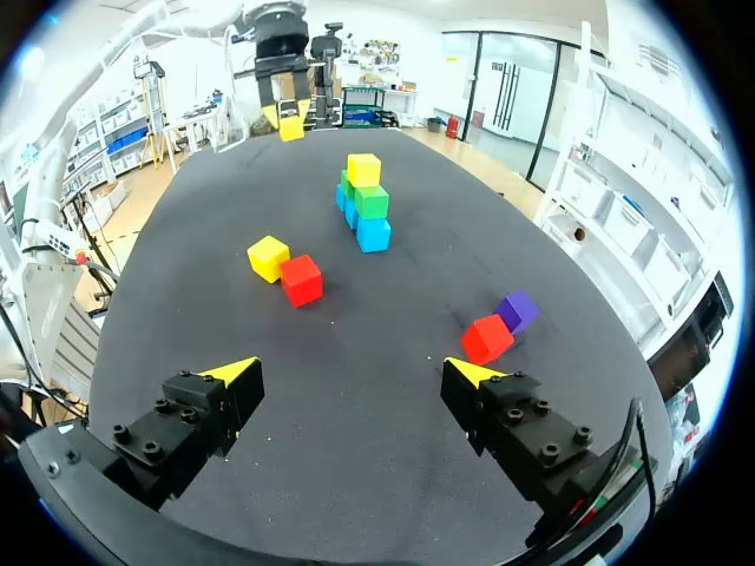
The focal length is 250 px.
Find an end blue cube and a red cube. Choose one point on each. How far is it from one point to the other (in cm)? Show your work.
End blue cube: at (373, 232), depth ~ 26.5 cm
Red cube: at (300, 274), depth ~ 20.7 cm
Gap in the image plane ~ 7.8 cm
Depth gap = 26.5 - 20.7 = 5.8 cm
Straight-line distance = sqrt(gap in the image plane**2 + depth gap**2) = sqrt(7.8**2 + 5.8**2) = 9.7 cm
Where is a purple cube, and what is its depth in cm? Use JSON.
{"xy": [517, 309], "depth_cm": 19.6}
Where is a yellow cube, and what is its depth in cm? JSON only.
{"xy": [268, 252], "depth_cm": 22.2}
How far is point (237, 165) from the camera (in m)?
0.456
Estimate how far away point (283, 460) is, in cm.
12.5
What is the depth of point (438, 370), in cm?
18.0
